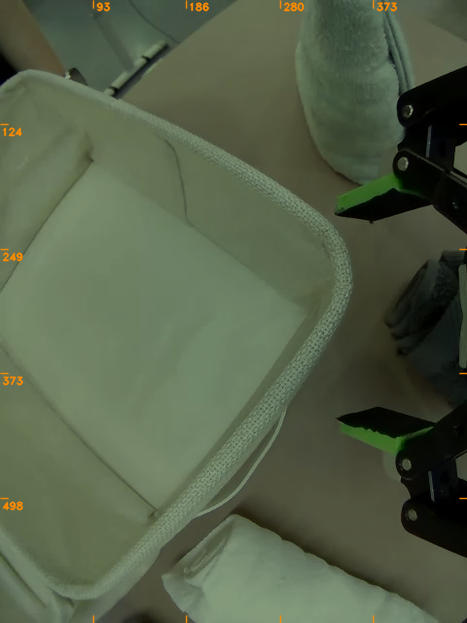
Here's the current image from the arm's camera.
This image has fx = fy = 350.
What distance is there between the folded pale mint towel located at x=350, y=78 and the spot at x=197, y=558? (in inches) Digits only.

13.2

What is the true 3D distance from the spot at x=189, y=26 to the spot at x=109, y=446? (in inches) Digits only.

76.5

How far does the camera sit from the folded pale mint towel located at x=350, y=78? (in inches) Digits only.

5.5

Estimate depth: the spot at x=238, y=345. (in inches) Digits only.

10.0

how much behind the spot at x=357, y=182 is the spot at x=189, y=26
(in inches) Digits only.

44.8

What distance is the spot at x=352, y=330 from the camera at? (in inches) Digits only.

9.6

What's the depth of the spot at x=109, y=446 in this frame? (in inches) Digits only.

10.2

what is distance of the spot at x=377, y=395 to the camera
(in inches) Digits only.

9.2

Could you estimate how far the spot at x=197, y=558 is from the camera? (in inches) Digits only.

9.3

